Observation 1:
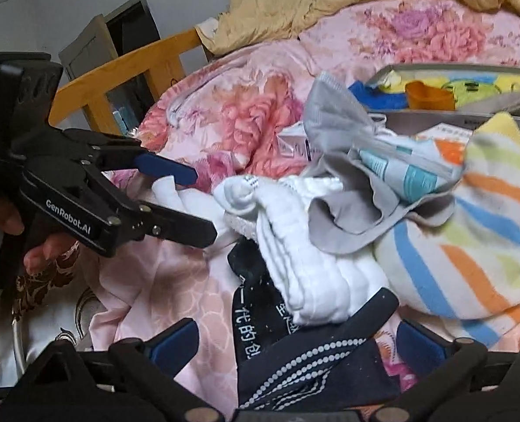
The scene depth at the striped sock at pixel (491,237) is 151 millimeters.
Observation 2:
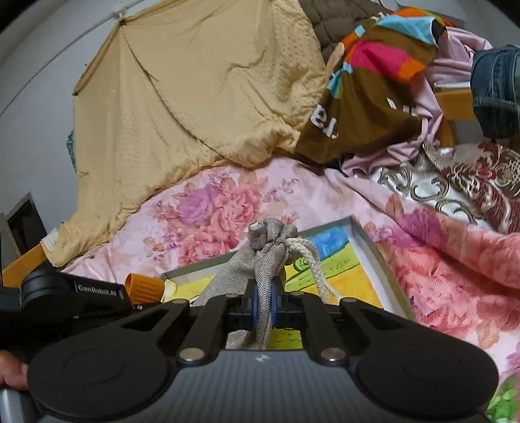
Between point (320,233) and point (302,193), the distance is 177 millimeters.
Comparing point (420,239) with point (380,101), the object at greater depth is point (380,101).
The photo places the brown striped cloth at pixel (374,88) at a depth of 375 millimeters.
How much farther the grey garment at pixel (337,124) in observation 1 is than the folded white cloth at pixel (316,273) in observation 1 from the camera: 94 millimeters.
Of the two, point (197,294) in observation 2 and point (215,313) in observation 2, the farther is point (197,294) in observation 2.
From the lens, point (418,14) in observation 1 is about 615 millimeters away.
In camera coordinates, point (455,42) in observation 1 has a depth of 545 millimeters.
